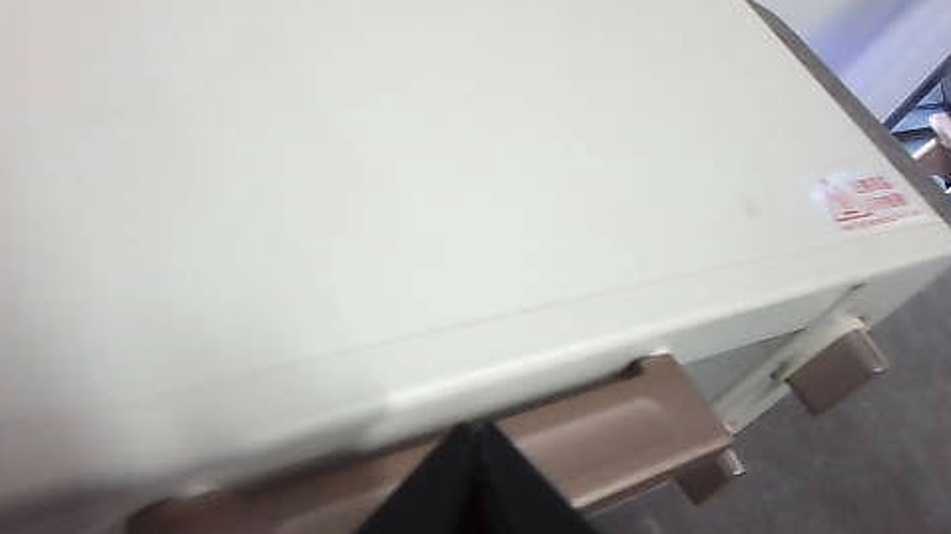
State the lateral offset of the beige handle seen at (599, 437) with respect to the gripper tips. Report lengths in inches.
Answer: right: 1.0 inches
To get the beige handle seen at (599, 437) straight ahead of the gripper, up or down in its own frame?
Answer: down
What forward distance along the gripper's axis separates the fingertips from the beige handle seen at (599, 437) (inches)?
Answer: 2.7 inches
